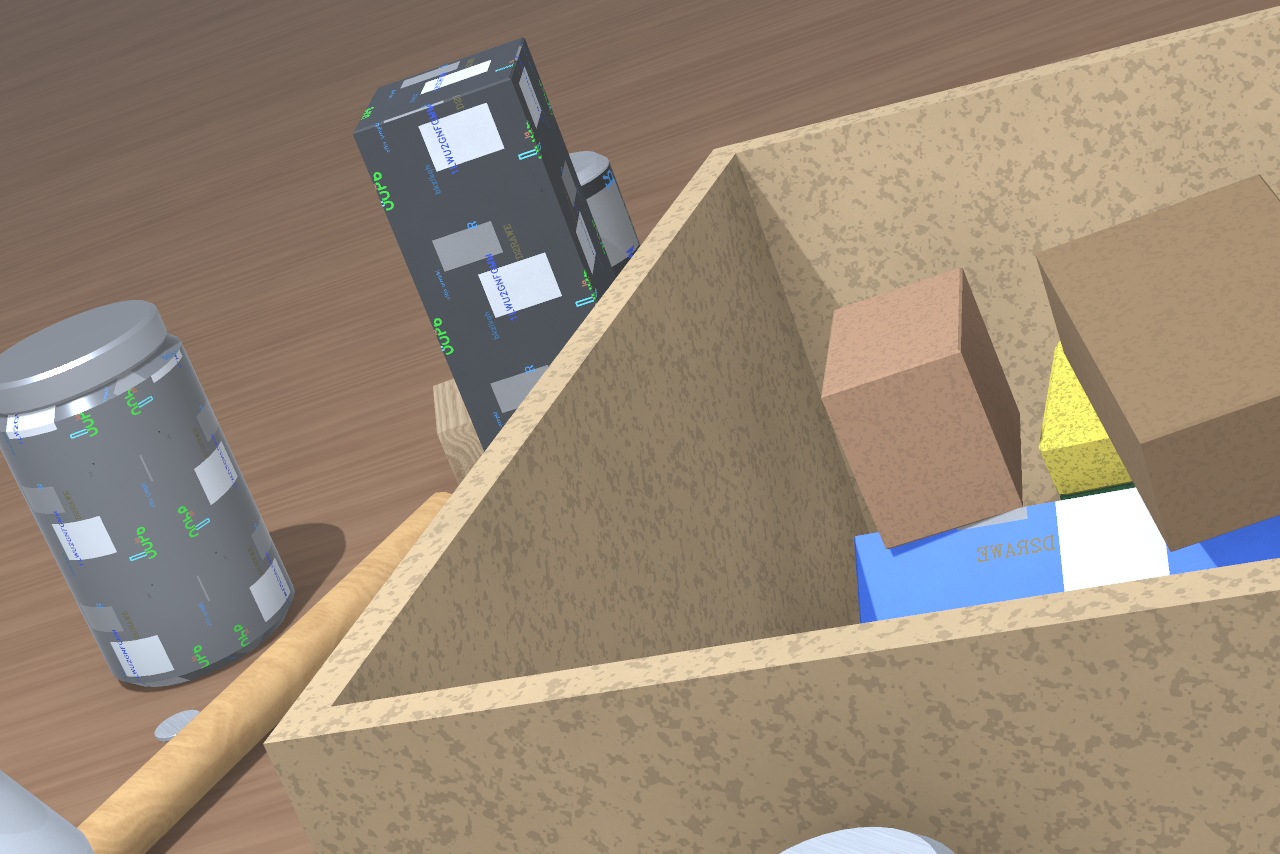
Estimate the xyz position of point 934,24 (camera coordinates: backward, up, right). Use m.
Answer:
(-1.593, 0.277, 0.203)

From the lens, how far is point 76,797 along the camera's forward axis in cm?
94.3

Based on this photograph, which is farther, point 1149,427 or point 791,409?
point 791,409

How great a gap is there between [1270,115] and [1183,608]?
1.212 ft

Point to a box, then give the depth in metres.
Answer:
[923,409], 0.735 metres

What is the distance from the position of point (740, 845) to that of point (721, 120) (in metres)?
1.108

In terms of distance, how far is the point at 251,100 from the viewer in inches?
88.54

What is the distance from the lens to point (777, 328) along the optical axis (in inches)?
32.64

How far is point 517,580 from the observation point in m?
0.616

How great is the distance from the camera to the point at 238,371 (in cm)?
141.8

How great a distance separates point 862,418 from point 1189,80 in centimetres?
15.9

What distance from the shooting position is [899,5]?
1.678 meters

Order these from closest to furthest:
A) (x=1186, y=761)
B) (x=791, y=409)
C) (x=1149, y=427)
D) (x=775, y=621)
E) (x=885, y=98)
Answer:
(x=1186, y=761)
(x=1149, y=427)
(x=775, y=621)
(x=791, y=409)
(x=885, y=98)

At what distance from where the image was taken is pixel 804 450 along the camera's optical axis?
32.73 inches

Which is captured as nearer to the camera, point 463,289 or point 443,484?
point 463,289

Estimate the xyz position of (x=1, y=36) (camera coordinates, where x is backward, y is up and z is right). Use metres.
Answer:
(-3.476, 0.586, -0.958)

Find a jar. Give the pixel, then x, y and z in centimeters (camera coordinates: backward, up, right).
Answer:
(139,495), at (-97.4, -2.9, -21.1)

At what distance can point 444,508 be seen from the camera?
2.000 ft

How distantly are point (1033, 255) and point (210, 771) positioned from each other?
1.210 ft
